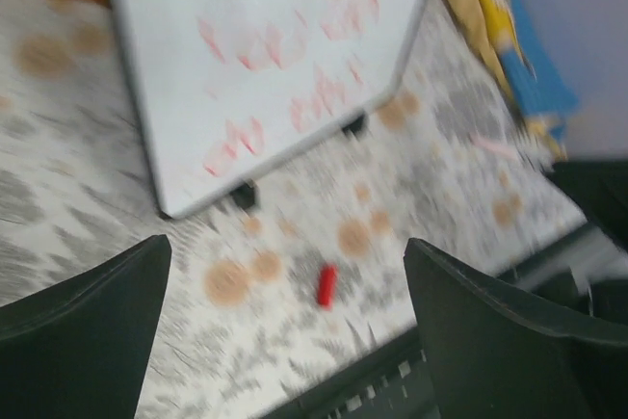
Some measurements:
whats the distance to the whiteboard near (266, 40) from the gripper fingers
Roughly is fine. -> That's about 7 inches.
